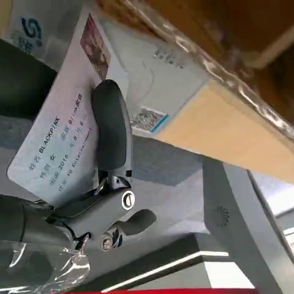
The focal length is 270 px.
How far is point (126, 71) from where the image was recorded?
0.162 m

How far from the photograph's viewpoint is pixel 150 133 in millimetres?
217

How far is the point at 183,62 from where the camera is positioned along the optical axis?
0.552ft

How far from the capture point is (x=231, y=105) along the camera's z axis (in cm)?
24.4

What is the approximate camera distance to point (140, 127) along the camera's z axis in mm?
208

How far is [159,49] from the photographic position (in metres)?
0.156

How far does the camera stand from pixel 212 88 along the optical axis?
0.724 feet
